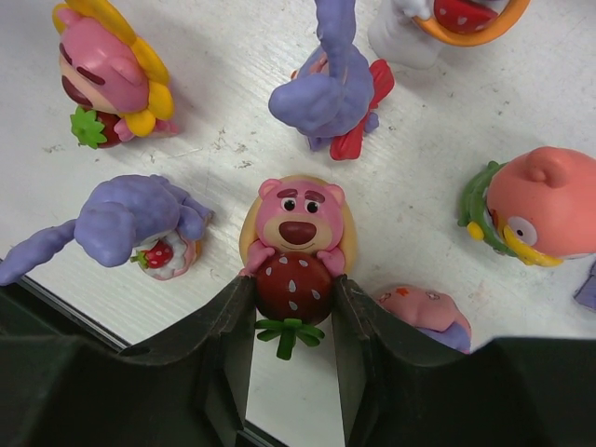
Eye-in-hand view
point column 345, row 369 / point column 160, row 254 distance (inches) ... 3.7
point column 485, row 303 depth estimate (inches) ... 7.1
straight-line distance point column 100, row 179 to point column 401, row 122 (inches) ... 6.0
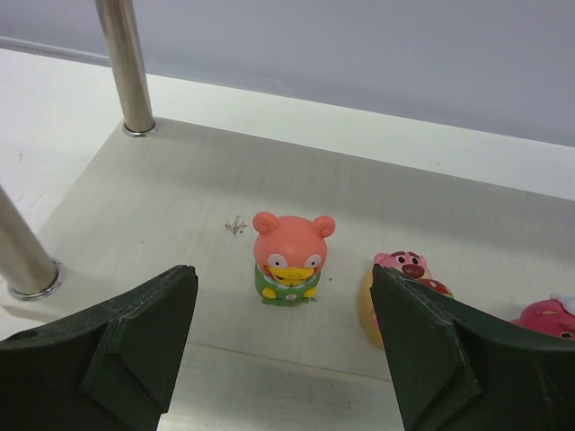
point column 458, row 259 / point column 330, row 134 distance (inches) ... 9.6
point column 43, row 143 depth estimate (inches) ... 15.3
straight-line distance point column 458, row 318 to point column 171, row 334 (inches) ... 3.5
